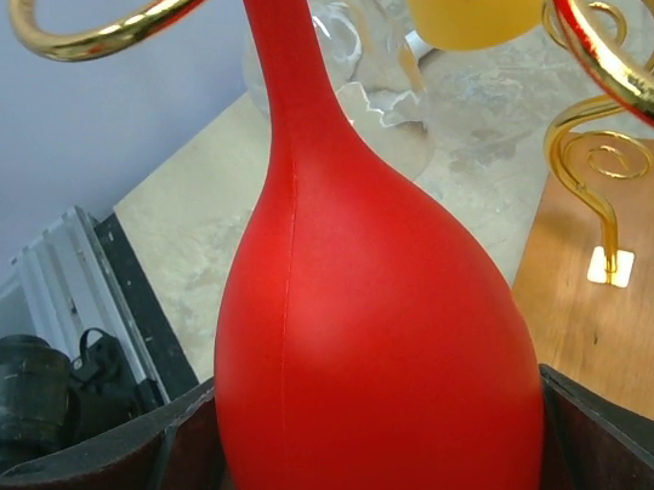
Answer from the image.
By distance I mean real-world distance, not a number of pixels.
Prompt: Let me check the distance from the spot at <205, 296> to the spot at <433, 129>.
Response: about 26.3 cm

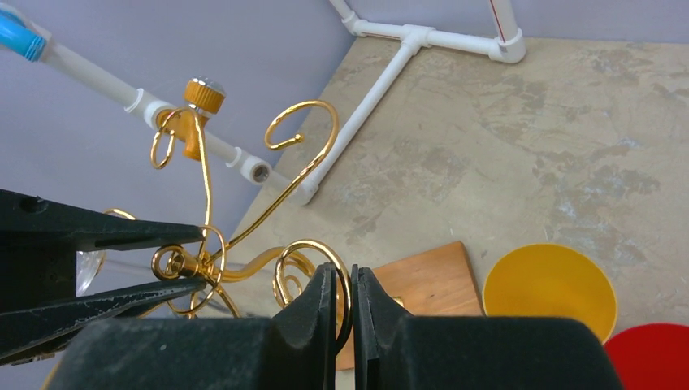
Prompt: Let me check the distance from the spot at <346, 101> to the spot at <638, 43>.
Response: about 45.9 cm

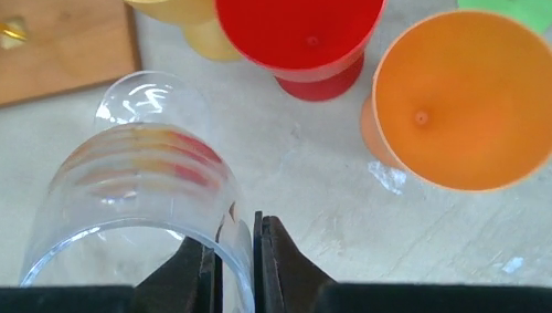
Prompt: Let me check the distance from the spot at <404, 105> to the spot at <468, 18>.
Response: about 9.4 cm

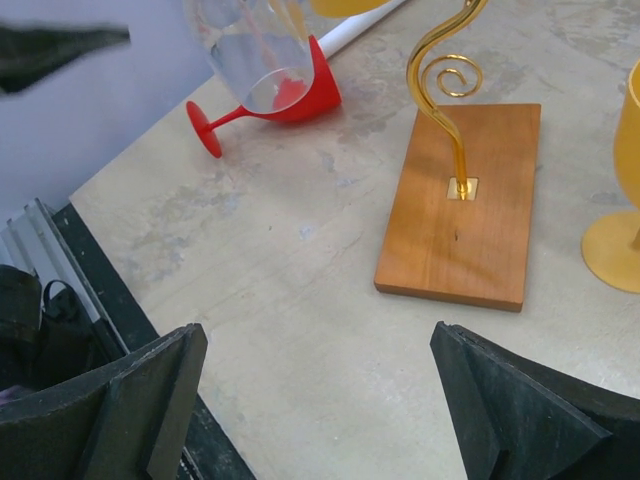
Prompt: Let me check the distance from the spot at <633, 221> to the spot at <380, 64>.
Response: about 34.1 cm

